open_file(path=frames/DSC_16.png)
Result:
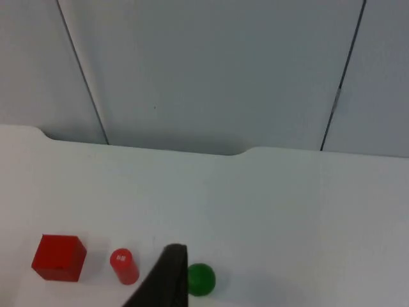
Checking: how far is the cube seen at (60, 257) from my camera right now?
That's 52.5 centimetres.
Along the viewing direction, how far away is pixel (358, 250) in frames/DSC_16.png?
It's 57.3 centimetres away.
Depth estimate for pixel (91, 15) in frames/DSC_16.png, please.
Estimated at 53.8 centimetres.
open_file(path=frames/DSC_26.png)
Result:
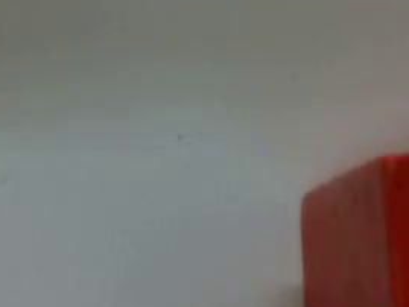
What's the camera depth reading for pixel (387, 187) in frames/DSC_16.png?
Around 64.2 centimetres.
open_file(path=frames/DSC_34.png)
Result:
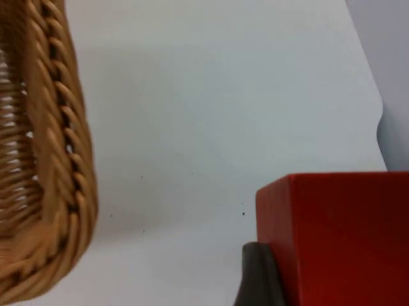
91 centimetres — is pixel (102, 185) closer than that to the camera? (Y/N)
Y
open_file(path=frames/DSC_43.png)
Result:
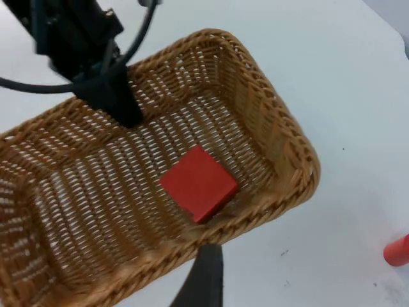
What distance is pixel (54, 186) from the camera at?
Depth: 50.3 centimetres.
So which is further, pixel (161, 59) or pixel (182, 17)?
I'd go with pixel (182, 17).
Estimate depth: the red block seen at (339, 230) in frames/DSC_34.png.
8.8 centimetres, roughly.
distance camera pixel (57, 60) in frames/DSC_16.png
Somewhere near 61.4 centimetres.
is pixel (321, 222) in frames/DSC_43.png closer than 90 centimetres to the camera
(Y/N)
Y
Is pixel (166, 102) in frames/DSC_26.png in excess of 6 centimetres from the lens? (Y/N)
Y
